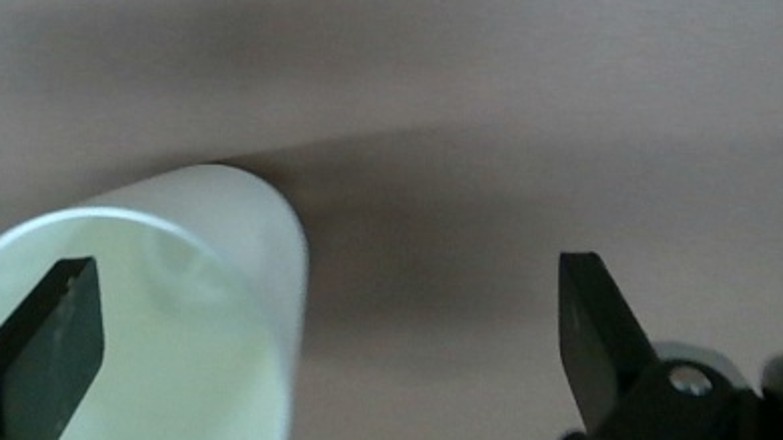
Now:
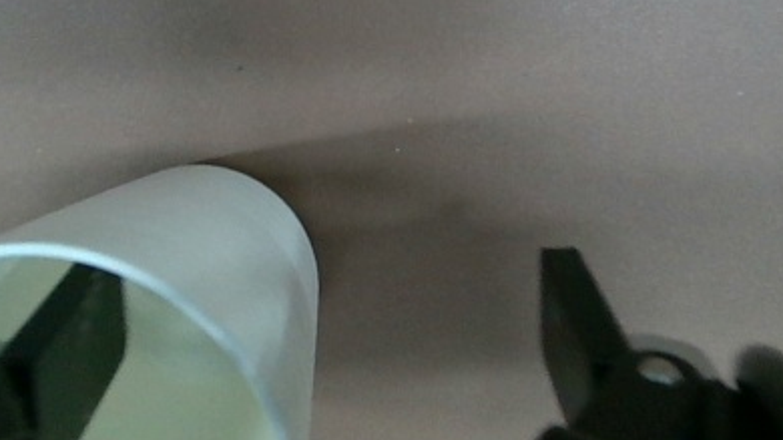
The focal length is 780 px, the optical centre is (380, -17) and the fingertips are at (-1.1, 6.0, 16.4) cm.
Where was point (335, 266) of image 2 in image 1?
[323, 247]
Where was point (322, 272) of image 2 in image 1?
[315, 251]
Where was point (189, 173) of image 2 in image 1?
[203, 172]
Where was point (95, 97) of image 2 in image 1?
[128, 109]
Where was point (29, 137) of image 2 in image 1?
[73, 142]
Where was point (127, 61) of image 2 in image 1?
[154, 80]
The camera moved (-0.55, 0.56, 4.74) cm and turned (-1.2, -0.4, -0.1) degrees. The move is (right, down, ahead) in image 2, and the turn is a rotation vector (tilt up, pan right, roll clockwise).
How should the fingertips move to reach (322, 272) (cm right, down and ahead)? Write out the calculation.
In image 1: (315, 251)
Lens distortion: small
Without the rotation = (315, 251) rotated by (1.2, 0.4, 0.1) degrees = (320, 233)
Parallax in y = 233 - 272 = -39 px
Pixels from centre = 233 - (-17) = 250 px
Depth = (focal length * move down - pixels from centre * move ahead) / parallax = (780 * 0.56 - 250 * 4.74) / (-39) = (436.8 - 1185) / (-39) = -748.2 / (-39) = 19.2 cm
Right of the camera = (x - centre x) * depth / focal length = (322 - 380) * 19.2 / 780 = -1.4 cm
Down from the camera = (y - centre y) * depth / focal length = (272 - (-17)) * 19.2 / 780 = 7.1 cm
Offset = (right, down, depth) - fingertips = (-1.4, 7.1, 19.2) - (-1.1, 6.0, 16.4) = (-0.3, 1.1, 2.8) cm
Between the fingers? no
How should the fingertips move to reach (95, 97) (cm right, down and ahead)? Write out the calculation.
In image 1: (128, 109)
Lens distortion: small
Without the rotation = (128, 109) rotated by (1.2, 0.4, 0.1) degrees = (135, 92)
Parallax in x = 135 - 95 = 40 px
Pixels from centre = 135 - 380 = -245 px
Depth = (focal length * move right - pixels from centre * move ahead) / parallax = (780 * (-0.55) - (-245) * 4.74) / 40 = (-429 - (-1161.3)) / 40 = 732.3 / 40 = 18.3 cm
Right of the camera = (x - centre x) * depth / focal length = (95 - 380) * 18.3 / 780 = -6.7 cm
Down from the camera = (y - centre y) * depth / focal length = (97 - (-17)) * 18.3 / 780 = 2.7 cm
Offset = (right, down, depth) - fingertips = (-6.7, 2.7, 18.3) - (-1.1, 6.0, 16.4) = (-5.6, -3.3, 1.9) cm
Between the fingers? no
